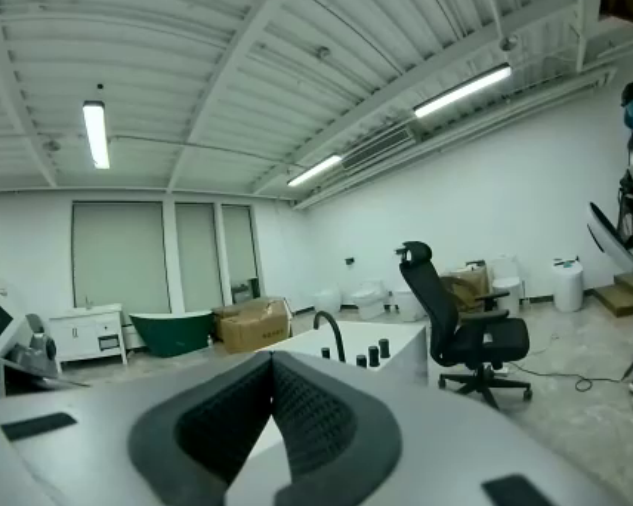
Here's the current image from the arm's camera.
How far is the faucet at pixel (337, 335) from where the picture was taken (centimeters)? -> 83.2cm
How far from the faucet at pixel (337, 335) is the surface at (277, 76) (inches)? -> 93.2in
